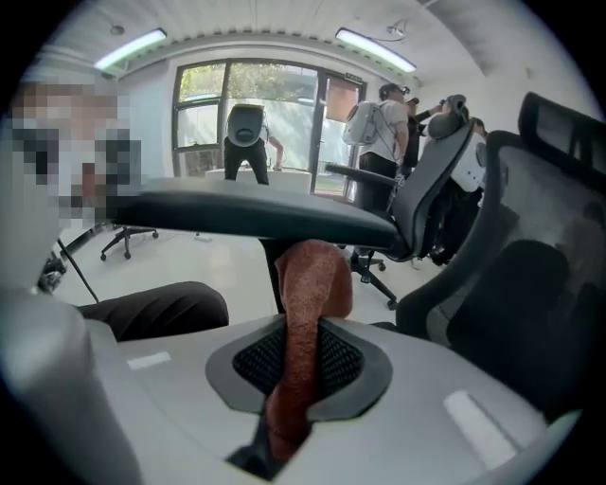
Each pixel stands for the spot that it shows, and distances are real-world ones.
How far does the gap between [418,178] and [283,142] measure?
2.481 metres

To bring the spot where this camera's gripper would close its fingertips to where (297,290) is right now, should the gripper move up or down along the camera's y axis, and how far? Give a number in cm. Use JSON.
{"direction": "up", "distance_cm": 2.1}

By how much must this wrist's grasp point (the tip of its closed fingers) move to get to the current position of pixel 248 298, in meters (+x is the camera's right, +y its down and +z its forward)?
(-0.299, 0.255, 0.639)

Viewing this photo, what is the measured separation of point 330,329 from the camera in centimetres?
8.0

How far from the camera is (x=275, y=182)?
1843mm

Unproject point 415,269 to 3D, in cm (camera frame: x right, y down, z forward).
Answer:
(106.4, 24.4, 114.9)

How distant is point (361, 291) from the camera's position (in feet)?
2.849

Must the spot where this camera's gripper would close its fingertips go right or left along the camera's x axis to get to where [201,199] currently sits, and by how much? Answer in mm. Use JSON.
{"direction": "left", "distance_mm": 47}

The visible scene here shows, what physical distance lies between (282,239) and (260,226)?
2.8cm

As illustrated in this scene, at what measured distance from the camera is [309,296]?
9.5cm

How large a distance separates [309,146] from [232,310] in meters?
2.839

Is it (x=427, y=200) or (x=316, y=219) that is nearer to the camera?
(x=316, y=219)

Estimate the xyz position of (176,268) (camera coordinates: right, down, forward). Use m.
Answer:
(-0.922, 0.180, 0.837)

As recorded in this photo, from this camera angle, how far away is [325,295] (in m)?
0.097

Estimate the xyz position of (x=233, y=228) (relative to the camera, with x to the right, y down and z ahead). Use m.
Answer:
(-0.039, -0.008, 0.076)

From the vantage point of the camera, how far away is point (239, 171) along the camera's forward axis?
1.607 m

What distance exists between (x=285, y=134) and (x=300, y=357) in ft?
9.825

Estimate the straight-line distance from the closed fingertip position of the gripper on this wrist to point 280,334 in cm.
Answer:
2.6

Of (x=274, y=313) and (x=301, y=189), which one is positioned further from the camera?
(x=301, y=189)

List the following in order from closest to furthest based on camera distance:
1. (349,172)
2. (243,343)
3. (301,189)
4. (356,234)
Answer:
(243,343) → (356,234) → (349,172) → (301,189)

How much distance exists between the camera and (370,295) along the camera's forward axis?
84.6 centimetres

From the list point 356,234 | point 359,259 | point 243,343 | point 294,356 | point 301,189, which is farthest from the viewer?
point 301,189

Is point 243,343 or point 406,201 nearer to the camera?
point 243,343

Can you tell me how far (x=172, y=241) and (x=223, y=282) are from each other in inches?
34.15

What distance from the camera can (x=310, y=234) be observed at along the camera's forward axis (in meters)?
0.111

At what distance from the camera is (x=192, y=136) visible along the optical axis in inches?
72.15

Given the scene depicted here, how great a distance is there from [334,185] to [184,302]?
3.153 m
